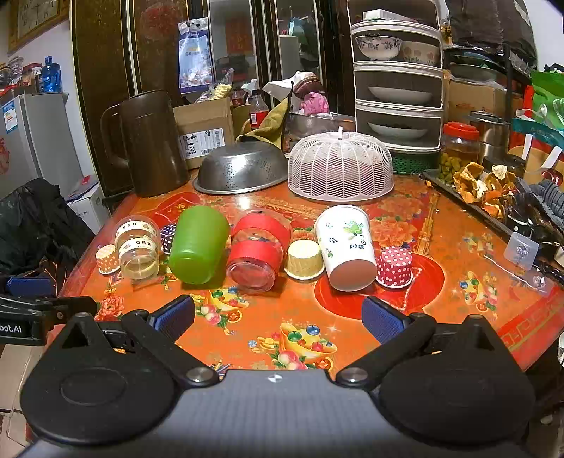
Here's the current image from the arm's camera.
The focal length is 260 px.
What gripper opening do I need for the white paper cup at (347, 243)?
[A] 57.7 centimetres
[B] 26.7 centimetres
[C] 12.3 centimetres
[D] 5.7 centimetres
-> D
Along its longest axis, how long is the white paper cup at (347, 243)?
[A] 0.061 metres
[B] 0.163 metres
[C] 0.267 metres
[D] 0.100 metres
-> D
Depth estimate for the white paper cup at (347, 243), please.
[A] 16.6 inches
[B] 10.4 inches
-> B
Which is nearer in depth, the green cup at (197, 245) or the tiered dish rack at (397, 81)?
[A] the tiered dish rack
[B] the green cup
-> B
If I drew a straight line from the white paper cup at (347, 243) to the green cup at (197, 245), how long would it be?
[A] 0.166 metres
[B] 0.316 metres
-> A
